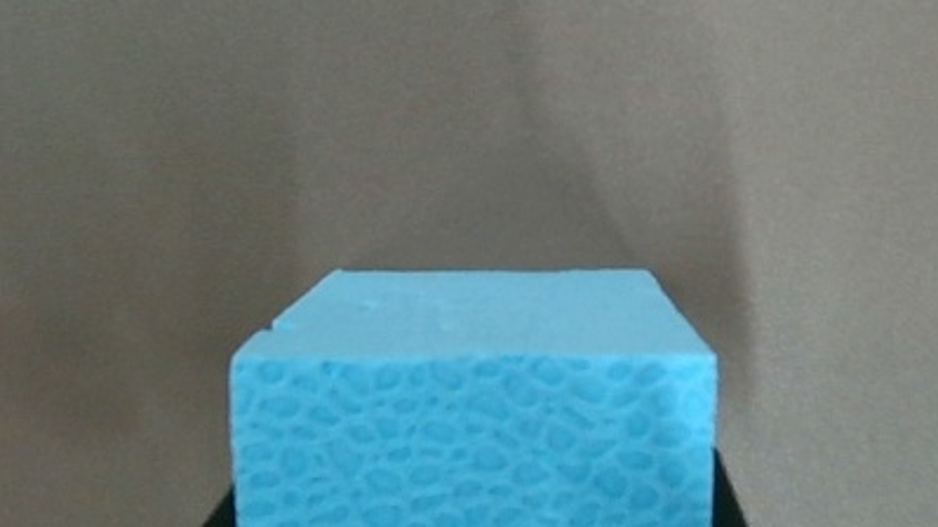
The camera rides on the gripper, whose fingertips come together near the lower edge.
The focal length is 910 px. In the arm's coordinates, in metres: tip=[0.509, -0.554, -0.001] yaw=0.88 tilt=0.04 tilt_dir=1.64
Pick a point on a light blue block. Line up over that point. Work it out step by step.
Light blue block: at (469, 504)
Spot straight below the gripper: (488, 519)
Gap right in the image ≈ 0.000 m
Gap up in the image ≈ 0.025 m
Image right, in the arm's axes = (cos(yaw), sin(yaw)) = (cos(0.88), sin(0.88)) = (0.637, 0.771)
Image up, in the arm's axes = (-sin(yaw), cos(yaw)) = (-0.771, 0.637)
Move = gap right · image right + gap up · image up = 0.000 · (0.637, 0.771) + 0.025 · (-0.771, 0.637) = (-0.019, 0.016) m
Target = tip + move = (0.509, -0.554) + (-0.019, 0.016) = (0.490, -0.538) m
Length of the move = √((-0.019)² + 0.016²) = 0.025 m
Lined up before the move (within 0.02 m)? 0.025 ≥ 0.02, so no
